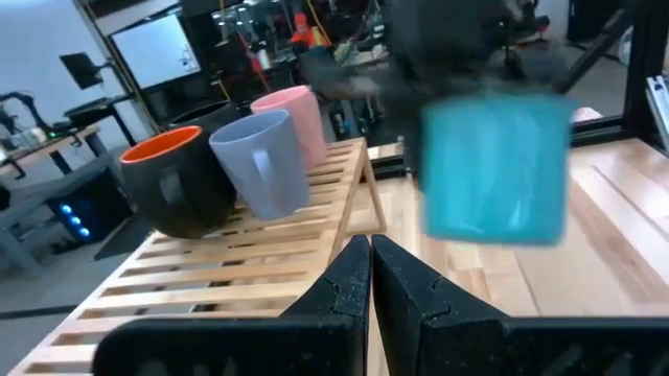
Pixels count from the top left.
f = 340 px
(1) Estimate the distance that separates the spot at (x=612, y=141) and the spot at (x=261, y=41). Use cm.
Solution: 366 cm
(2) Is the spot at (x=164, y=140) further back in the scene than the spot at (x=291, y=280)? Reply YES or NO.
Solution: YES
(3) The spot at (x=261, y=41) or the spot at (x=612, y=141): which one is nearer the camera?
Solution: the spot at (x=612, y=141)
(4) How far from the camera would you say the spot at (x=178, y=95) is? Use cm.
Solution: 427 cm
(5) Quick one: depth of the spot at (x=21, y=66)? Use cm.
Solution: 373 cm
(6) What is the distance between the camera and the spot at (x=97, y=160)? Use cm.
Solution: 332 cm
